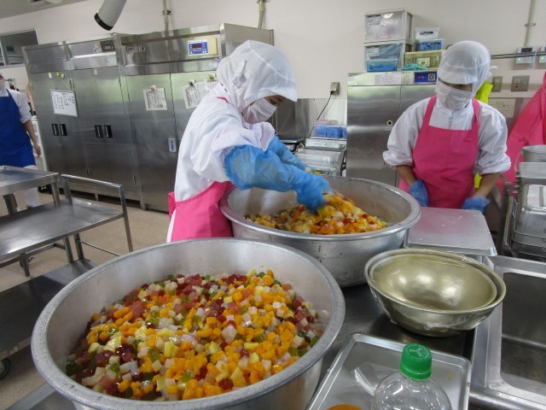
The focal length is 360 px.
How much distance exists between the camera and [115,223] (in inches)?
179

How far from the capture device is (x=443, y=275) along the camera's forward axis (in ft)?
3.28

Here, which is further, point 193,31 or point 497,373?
point 193,31

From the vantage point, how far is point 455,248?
1166 mm

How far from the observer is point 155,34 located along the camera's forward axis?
4.10 metres

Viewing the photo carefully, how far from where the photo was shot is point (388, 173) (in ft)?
11.9

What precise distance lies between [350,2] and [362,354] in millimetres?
3891

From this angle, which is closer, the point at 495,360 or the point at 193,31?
the point at 495,360

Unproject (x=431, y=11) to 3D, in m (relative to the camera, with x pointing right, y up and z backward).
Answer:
(1.52, 1.85, -3.47)

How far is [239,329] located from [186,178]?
76cm

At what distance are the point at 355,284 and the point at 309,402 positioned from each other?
0.49 m

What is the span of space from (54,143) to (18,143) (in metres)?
1.58

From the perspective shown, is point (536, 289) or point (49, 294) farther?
point (49, 294)

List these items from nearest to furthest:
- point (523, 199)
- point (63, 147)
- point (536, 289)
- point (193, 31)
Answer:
1. point (536, 289)
2. point (523, 199)
3. point (193, 31)
4. point (63, 147)

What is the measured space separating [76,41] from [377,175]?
4.26 meters

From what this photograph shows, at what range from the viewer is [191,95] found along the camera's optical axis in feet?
13.5

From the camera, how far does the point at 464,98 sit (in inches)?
73.2

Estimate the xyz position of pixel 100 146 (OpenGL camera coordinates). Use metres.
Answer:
(-2.47, 0.83, -5.16)

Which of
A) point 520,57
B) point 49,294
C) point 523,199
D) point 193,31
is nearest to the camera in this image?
point 523,199

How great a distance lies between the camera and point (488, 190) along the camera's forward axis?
2.01 meters

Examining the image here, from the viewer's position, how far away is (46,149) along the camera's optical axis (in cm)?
582

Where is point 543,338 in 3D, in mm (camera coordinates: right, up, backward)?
(918, -454, -1228)

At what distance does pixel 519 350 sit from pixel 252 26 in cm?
429
